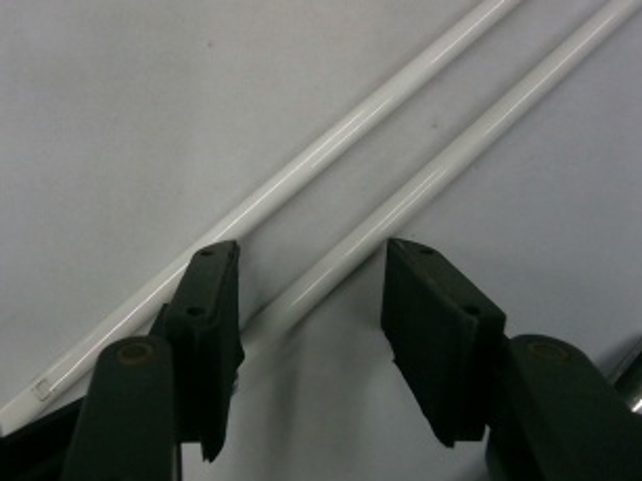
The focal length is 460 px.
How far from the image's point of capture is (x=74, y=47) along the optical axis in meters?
0.106

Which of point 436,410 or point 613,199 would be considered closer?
point 436,410

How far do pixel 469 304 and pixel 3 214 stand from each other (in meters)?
0.111

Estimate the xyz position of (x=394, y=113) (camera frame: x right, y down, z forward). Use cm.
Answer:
(1.7, -3.0, 10.9)

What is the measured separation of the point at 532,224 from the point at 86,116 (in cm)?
11.0

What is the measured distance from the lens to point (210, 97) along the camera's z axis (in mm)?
107

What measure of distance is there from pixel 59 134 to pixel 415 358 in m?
0.097

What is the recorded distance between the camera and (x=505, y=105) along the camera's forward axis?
0.358ft

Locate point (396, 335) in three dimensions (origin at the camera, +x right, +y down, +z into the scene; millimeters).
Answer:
(14, 19, 91)

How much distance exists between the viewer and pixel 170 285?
11.0cm

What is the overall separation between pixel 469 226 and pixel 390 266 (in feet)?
0.090

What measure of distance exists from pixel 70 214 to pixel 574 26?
12.7 cm

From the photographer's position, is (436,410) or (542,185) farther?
(542,185)

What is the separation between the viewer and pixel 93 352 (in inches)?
4.33

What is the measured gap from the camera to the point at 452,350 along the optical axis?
2.80 inches

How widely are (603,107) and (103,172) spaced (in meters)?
0.119

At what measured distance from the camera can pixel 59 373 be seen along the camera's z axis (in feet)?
0.361

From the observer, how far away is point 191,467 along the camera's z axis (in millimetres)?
112

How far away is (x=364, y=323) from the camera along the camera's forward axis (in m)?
0.111

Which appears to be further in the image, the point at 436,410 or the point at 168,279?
the point at 168,279

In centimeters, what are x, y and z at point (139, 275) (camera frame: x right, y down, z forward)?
(-4.6, 0.9, 10.9)
